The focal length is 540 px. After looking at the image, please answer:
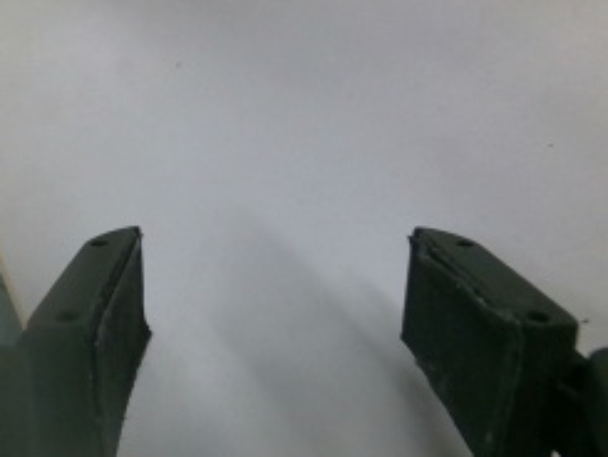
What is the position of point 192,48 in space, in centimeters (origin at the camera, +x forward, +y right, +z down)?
(17.9, -3.8, -6.1)

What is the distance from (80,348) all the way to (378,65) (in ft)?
0.42

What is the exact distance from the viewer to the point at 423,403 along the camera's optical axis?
0.12 m

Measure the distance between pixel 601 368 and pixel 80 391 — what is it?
0.06 metres

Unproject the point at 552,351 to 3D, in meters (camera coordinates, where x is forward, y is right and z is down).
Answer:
(0.070, 0.030, 0.015)

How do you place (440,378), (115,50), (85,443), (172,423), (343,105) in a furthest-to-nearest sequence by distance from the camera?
(115,50), (343,105), (172,423), (440,378), (85,443)

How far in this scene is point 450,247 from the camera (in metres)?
0.09

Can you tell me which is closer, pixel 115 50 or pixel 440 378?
pixel 440 378

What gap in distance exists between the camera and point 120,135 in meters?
0.17

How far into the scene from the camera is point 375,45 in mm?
168

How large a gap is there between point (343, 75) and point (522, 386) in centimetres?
11.4

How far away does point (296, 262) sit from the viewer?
138mm

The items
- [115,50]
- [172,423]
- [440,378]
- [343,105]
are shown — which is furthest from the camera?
[115,50]

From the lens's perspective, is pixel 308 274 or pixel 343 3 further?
pixel 343 3

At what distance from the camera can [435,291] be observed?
0.296 ft

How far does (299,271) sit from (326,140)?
4.0 centimetres

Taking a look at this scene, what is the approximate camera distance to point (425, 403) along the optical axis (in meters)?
0.12

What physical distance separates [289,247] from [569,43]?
0.10 m

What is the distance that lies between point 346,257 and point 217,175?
0.04 m

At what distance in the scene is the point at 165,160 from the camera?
6.23 inches

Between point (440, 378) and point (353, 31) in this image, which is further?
point (353, 31)

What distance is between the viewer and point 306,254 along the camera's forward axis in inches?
5.44

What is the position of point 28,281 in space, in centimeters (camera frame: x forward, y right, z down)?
(14.4, -7.8, 1.5)
